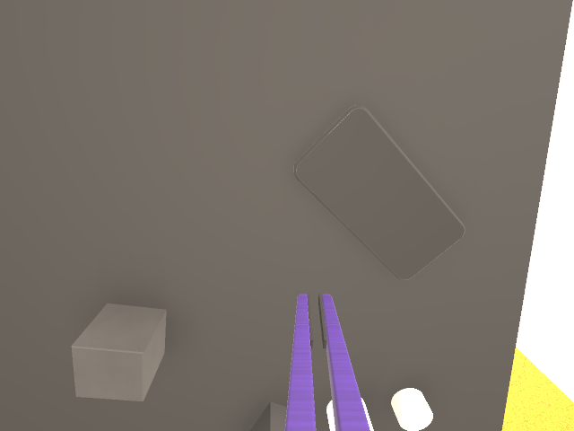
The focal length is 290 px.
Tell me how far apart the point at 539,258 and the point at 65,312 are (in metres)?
0.85

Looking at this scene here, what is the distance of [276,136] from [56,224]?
0.18 m

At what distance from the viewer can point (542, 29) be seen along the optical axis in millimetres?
193

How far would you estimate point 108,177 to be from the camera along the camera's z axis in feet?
0.69

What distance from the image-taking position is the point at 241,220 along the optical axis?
0.746ft

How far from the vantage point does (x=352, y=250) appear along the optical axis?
0.794ft

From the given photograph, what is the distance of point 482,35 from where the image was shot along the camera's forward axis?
192 millimetres

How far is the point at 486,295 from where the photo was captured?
265 mm

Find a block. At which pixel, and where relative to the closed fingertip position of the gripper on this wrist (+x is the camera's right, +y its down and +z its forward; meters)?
(119, 353), offset (-0.132, 0.059, 0.067)

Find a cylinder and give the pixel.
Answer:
(412, 409)

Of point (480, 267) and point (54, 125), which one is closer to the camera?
point (54, 125)

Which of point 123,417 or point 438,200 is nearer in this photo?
point 438,200

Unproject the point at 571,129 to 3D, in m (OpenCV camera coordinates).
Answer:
(0.522, -0.157, 0.527)

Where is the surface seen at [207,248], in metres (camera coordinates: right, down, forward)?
(-0.065, 0.027, 0.234)

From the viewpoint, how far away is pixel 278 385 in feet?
0.95

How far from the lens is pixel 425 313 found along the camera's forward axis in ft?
0.88

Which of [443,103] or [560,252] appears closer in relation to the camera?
[443,103]

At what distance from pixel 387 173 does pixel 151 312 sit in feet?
0.73

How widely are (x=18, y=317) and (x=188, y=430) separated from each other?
0.648 ft
